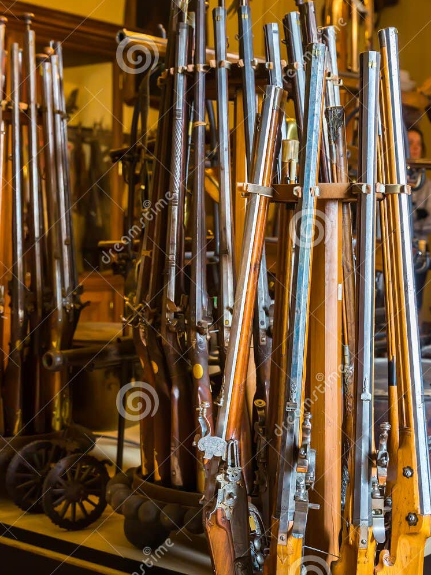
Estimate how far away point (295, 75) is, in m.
2.162
